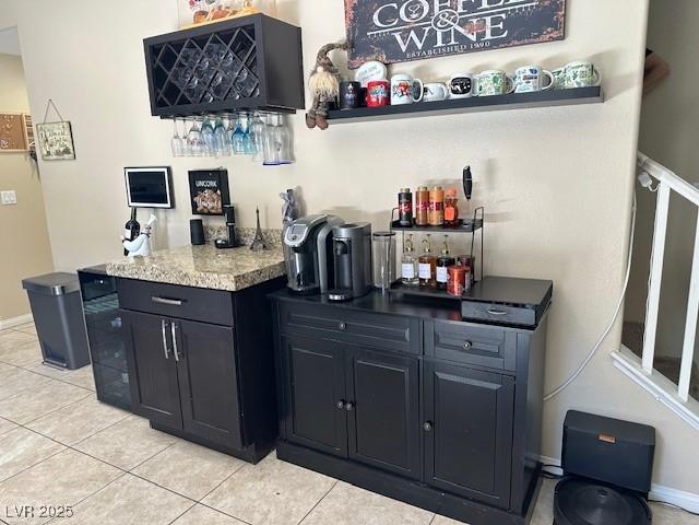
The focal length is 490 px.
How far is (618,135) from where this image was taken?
6.27ft

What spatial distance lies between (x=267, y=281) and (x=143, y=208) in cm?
152

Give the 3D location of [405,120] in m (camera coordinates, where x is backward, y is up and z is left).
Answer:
(-2.31, 0.67, -0.26)

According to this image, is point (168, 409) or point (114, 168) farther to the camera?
point (114, 168)

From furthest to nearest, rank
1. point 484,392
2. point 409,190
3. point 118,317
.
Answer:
1. point 118,317
2. point 409,190
3. point 484,392

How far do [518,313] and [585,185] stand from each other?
655 mm

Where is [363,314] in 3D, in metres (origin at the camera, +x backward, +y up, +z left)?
(-2.04, -0.22, -0.06)

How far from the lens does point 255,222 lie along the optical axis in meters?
2.94

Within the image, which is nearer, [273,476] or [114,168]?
[273,476]

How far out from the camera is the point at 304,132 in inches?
103

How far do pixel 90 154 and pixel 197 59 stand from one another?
4.97ft

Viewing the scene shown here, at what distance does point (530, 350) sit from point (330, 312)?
82cm

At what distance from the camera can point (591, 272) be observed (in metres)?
2.05

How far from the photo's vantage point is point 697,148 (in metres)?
2.62

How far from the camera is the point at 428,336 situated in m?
1.92

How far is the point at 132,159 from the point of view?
3348 millimetres

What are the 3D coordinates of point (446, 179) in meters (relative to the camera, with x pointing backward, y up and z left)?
(-2.27, 0.38, -0.45)

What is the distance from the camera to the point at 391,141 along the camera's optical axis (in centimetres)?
237

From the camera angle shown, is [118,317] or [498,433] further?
[118,317]

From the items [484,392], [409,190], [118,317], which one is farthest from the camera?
[118,317]

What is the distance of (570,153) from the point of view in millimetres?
2000

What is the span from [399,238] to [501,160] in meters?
0.62

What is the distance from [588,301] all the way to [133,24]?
10.1 ft
